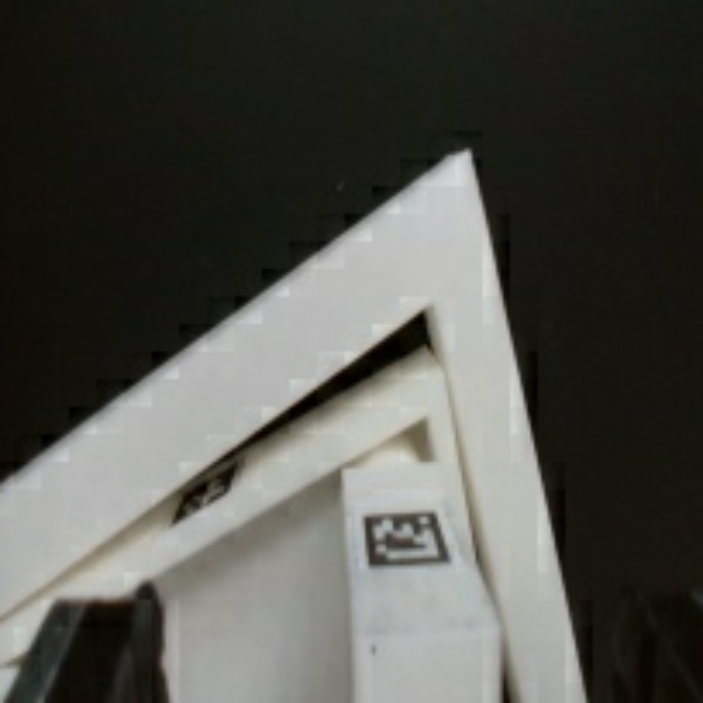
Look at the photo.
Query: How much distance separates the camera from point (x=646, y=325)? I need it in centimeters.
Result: Relative to the camera, point (x=646, y=325) sits at a depth of 20.2 centimeters.
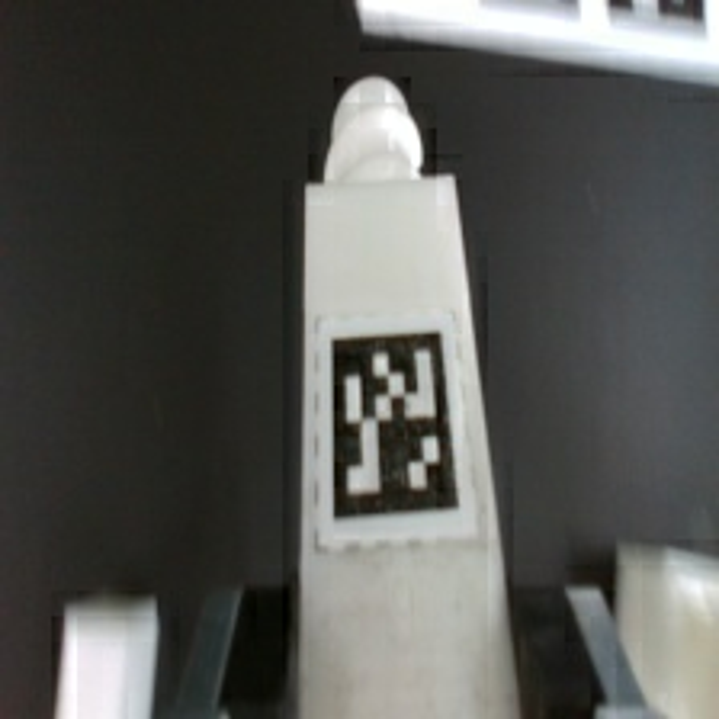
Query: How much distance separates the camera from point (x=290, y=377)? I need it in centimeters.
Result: Relative to the camera, point (x=290, y=377) sits at a depth of 21.0 centimeters.
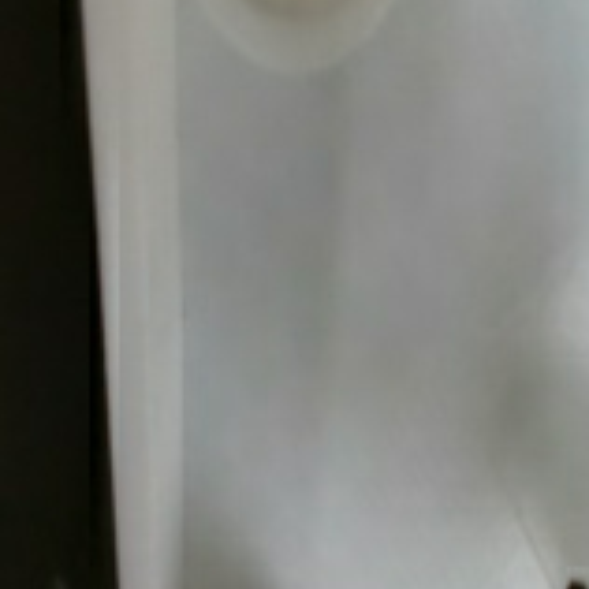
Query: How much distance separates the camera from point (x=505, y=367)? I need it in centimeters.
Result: Relative to the camera, point (x=505, y=367) sits at a depth of 12.0 centimeters.
